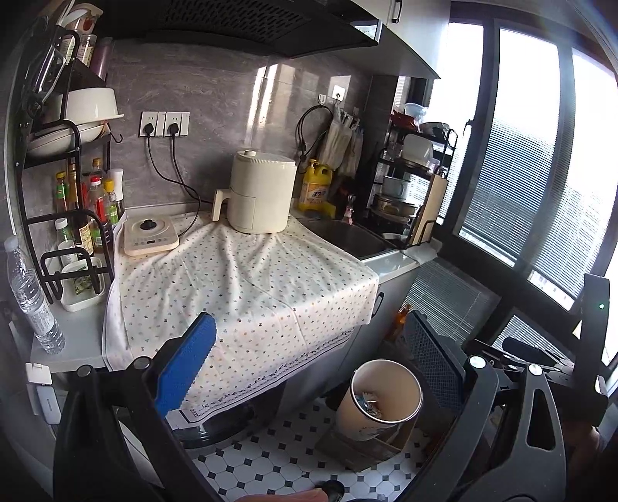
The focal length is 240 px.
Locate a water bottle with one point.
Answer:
[33,298]

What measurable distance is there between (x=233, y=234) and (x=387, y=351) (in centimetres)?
102.0

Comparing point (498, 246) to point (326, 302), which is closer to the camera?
point (326, 302)

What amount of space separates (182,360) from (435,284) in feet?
3.995

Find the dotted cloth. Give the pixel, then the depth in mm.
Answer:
[240,286], 542 mm

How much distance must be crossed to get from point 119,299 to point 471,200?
4.190 ft

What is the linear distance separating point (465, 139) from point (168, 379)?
3.949ft

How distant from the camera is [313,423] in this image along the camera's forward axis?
3.381 feet

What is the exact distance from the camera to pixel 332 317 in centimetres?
62.1

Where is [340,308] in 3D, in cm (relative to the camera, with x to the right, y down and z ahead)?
(8.6, 16.5, 62.5)

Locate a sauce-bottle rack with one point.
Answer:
(83, 207)

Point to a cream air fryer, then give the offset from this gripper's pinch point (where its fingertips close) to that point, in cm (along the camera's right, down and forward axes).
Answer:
[258, 192], offset (-15.7, -20.7, 58.5)

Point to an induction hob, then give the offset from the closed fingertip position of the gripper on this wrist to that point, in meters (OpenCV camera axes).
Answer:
(149,236), offset (-0.470, -0.068, 0.459)

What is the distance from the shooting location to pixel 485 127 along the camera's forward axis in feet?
2.374

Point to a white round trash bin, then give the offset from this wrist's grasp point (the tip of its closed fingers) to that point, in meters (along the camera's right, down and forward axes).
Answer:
[380,398], offset (0.271, 0.538, 0.608)

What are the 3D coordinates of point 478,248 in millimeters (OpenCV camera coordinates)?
(761, 7, 870)

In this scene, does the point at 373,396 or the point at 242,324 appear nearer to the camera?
the point at 242,324

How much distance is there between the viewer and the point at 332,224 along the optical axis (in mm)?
1093

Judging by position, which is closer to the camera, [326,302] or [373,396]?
[326,302]

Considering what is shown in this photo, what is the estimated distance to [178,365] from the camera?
7.5 centimetres

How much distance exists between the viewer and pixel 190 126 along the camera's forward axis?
0.680 metres

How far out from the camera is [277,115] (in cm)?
85.6

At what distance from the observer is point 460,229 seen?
934 millimetres
